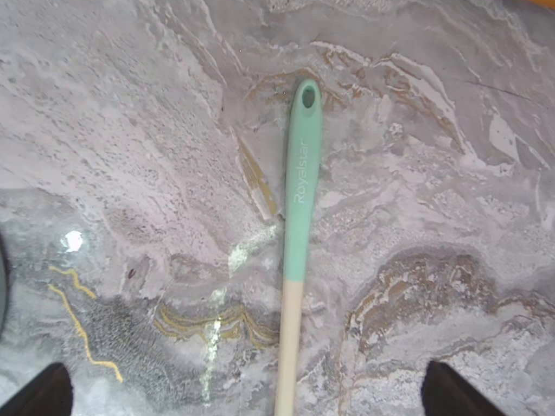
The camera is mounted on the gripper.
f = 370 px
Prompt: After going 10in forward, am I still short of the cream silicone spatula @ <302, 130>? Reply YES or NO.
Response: NO

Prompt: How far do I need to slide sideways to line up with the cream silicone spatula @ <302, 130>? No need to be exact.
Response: The left/right displacement of the cream silicone spatula @ <302, 130> relative to the tool tip is 3cm right.

